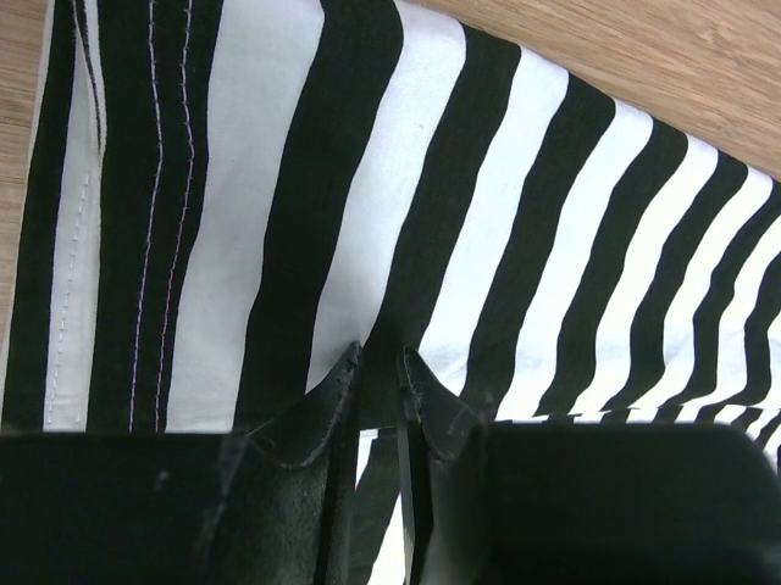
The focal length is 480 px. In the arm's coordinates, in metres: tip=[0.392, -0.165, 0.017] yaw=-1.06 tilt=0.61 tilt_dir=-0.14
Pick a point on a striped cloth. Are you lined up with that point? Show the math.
Striped cloth: at (272, 182)
Spot straight below the gripper: (380, 353)
Gap right in the picture ≈ -0.029 m
Gap up in the picture ≈ 0.055 m
Picture right, in the arm's axes = (cos(yaw), sin(yaw)) = (cos(-1.06), sin(-1.06)) = (0.489, -0.872)
Picture up, in the arm's axes = (-sin(yaw), cos(yaw)) = (0.872, 0.489)
Move = gap right * picture right + gap up * picture up = -0.029 * (0.489, -0.872) + 0.055 * (0.872, 0.489) = (0.034, 0.052) m
Goal = tip + move = (0.392, -0.165) + (0.034, 0.052) = (0.426, -0.113) m
Distance to move = sqrt(0.034^2 + 0.052^2) = 0.062 m
Lined up (within 0.02 m)? 0.062 >= 0.02, so no
